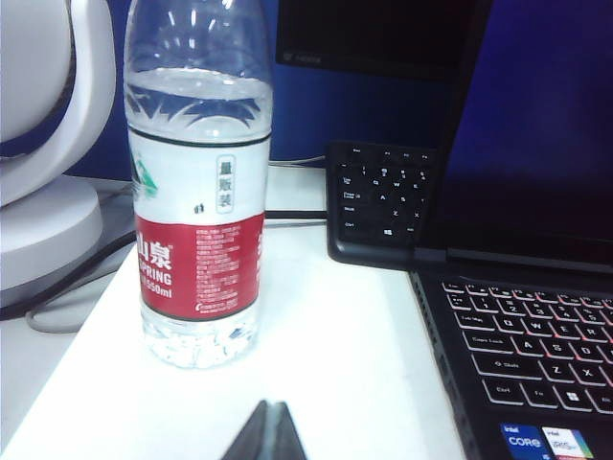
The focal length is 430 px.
Prompt: Between the white rounded appliance at 48,144 and the white table at 326,364, what's the distance (cm)?
Response: 27.8

Prompt: Give me the range from the camera to point 172,222. (Unit: cm)
Response: 19.0

Prompt: I want to know how far point 556,205 is from the camera. (Unit: cm)
Response: 31.6

Prompt: Does the separate black keyboard at 383,201 or the white table at 326,364 sit farther from the camera?
Response: separate black keyboard

Prompt: What is the depth value of the white rounded appliance at 48,144 (cm)?
Response: 34.6

Prompt: Estimate how far point 375,233 lies from the separate black keyboard at 383,201 in the physical scene. (Unit: cm)
Response: 4.0

Prompt: Roughly how much farther back than point 109,388 is point 375,233 (cm)?
Response: 13.4

